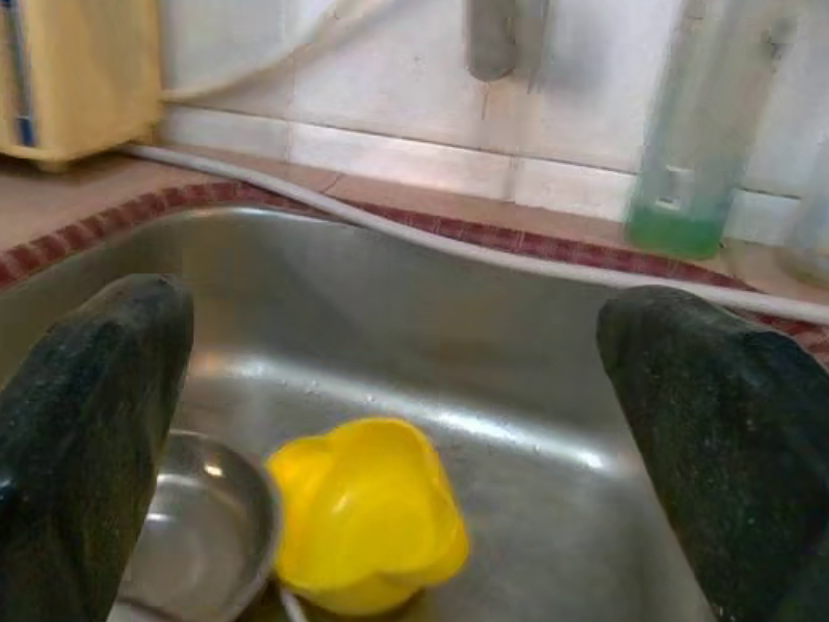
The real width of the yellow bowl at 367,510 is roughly 0.10 meters.
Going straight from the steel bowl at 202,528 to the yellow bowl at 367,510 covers 0.10 meters.
